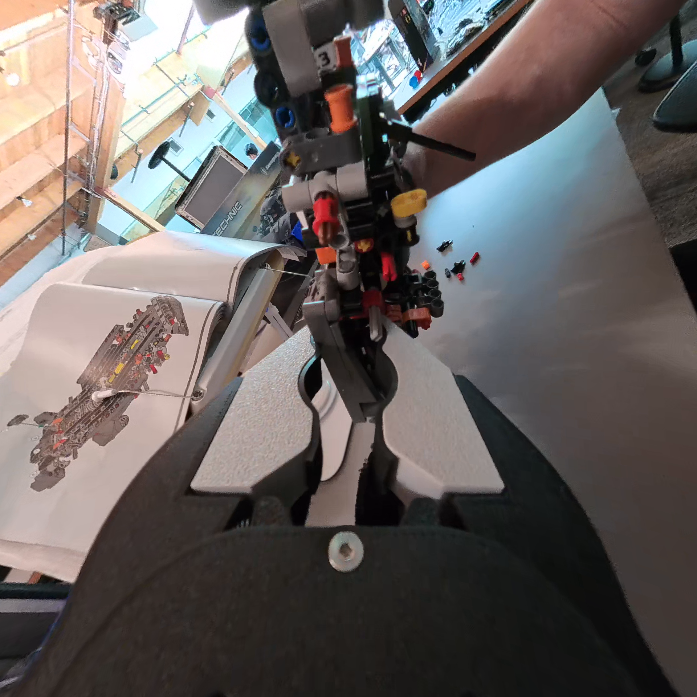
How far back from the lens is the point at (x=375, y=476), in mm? That's 294 mm.
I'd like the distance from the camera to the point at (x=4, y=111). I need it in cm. It's roughly 337.1 cm from the lens.
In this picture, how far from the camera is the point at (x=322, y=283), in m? Roughly 0.111 m.
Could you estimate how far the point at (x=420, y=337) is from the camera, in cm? Maybe 36.9 cm.
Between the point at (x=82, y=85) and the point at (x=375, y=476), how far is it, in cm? Around 606.1 cm.
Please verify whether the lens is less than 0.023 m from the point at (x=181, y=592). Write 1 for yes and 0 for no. 0
